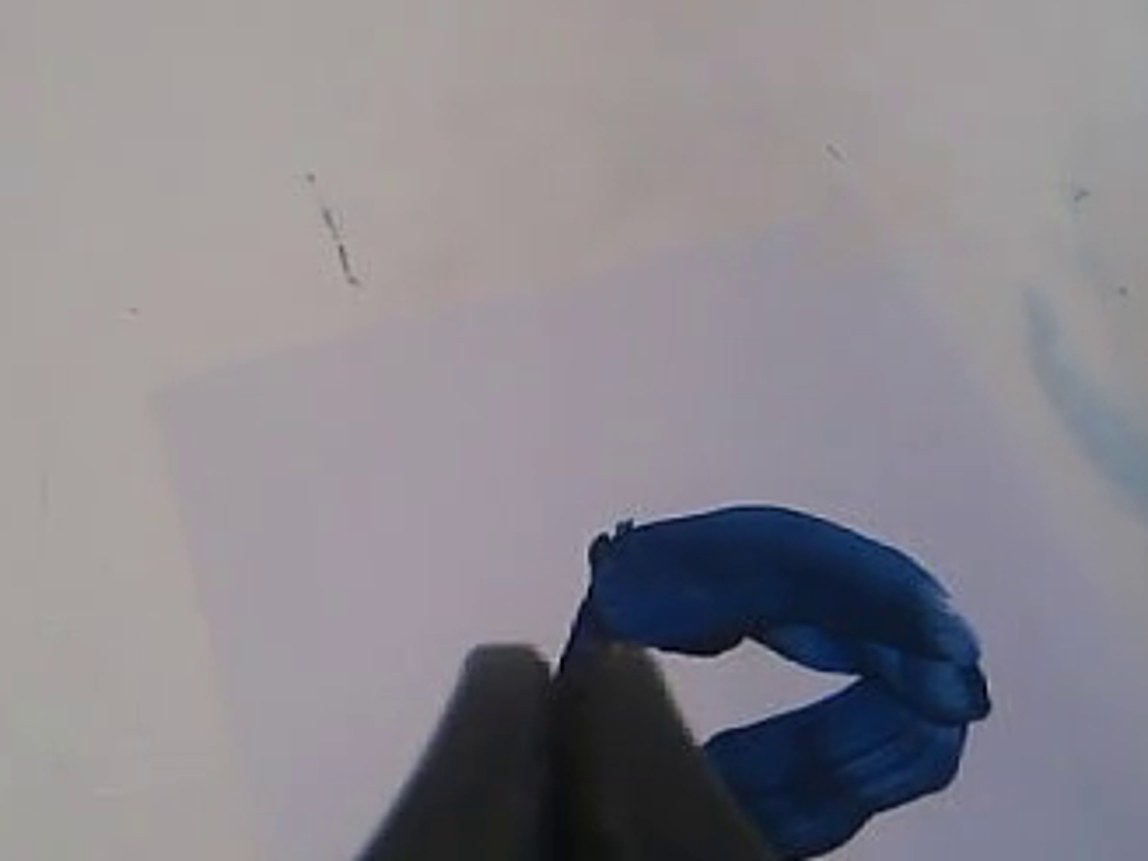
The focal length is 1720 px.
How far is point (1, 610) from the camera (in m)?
0.429
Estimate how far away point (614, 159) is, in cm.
52.3
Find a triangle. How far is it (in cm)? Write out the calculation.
Location: (827, 586)
Opposite edges: (659, 523), (929, 793)
Apparent size = √((929 - 659)² + (793 - 523)²) = 382 px
Physical size ≈ 9.2 cm
Distance = focal length × physical size / apparent size = 1720 × 9.2 / 382 = 41.4 cm
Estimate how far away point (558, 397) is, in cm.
47.0
